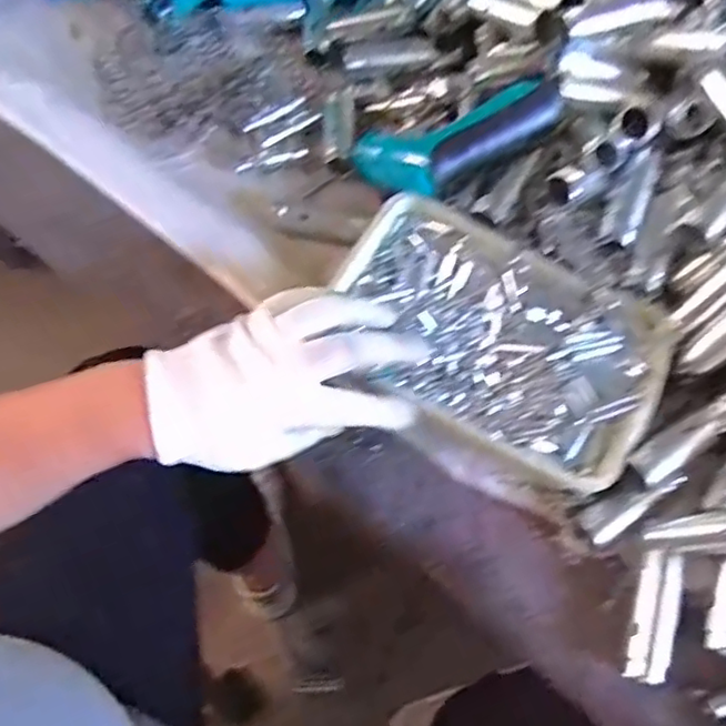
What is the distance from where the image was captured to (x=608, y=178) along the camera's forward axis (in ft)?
1.41

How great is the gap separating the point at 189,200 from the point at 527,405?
0.29 meters

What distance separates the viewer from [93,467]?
1.259 feet

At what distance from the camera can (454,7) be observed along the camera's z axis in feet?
1.75

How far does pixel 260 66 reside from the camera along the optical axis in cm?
53.6

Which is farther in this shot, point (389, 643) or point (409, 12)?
point (389, 643)

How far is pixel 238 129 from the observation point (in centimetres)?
51.6

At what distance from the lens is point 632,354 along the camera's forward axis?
408mm

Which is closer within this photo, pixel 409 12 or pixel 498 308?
pixel 498 308

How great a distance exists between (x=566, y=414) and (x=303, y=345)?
0.17 meters

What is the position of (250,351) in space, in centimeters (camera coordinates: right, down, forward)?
(-6.2, -0.6, 36.4)

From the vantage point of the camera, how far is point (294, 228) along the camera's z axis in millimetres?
477

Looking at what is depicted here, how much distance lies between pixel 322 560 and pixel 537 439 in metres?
0.61

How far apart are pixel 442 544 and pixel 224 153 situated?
32.7 centimetres

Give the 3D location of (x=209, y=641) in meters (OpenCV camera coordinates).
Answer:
(-0.211, 0.382, 0.908)

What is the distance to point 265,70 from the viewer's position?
0.54 m

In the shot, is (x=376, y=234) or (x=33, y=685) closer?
(x=33, y=685)

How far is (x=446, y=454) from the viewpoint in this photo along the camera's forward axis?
414 millimetres

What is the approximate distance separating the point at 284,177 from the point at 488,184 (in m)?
0.15

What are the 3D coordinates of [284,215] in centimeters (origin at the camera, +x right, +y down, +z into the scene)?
(-5.7, -10.6, 47.8)

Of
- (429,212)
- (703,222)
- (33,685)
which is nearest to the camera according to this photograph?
(33,685)

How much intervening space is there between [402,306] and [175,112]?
25.0 centimetres

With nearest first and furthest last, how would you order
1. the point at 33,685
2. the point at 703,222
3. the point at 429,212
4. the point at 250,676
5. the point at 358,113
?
the point at 33,685 < the point at 703,222 < the point at 429,212 < the point at 358,113 < the point at 250,676
